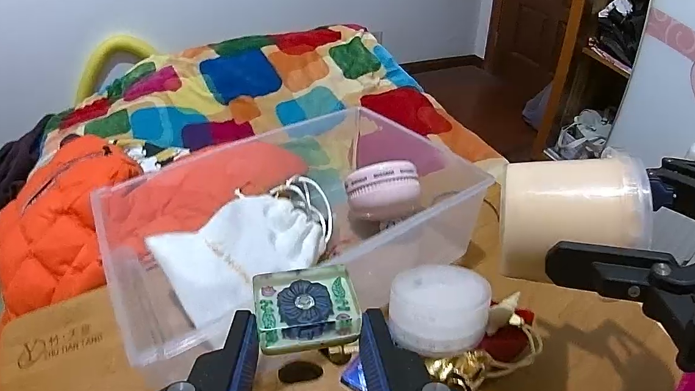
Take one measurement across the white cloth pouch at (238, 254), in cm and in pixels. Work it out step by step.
Actual size ≈ 10.2 cm
Opposite edges: (171, 286), (313, 221)
Size in the image = √((313 - 171)² + (286 - 221)²) = 156 px
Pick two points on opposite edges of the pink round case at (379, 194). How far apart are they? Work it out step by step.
Actual size ≈ 5.9 cm
Opposite edges: (347, 200), (421, 188)
Size in the image = √((421 - 347)² + (200 - 188)²) = 75 px
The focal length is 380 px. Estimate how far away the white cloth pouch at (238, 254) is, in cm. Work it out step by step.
Distance from the camera = focal length × actual size / size in the image = 380 × 10.2 / 156 = 24.8 cm
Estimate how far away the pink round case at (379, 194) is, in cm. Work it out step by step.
Distance from the camera = focal length × actual size / size in the image = 380 × 5.9 / 75 = 29.9 cm
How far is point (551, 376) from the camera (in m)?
0.204
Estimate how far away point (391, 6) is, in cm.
176.9
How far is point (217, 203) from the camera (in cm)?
31.1
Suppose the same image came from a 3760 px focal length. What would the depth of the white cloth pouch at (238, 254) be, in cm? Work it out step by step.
Distance from the camera = focal length × actual size / size in the image = 3760 × 10.2 / 156 = 245.8 cm
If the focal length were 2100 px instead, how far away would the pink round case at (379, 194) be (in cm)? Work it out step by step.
Distance from the camera = focal length × actual size / size in the image = 2100 × 5.9 / 75 = 165.2 cm
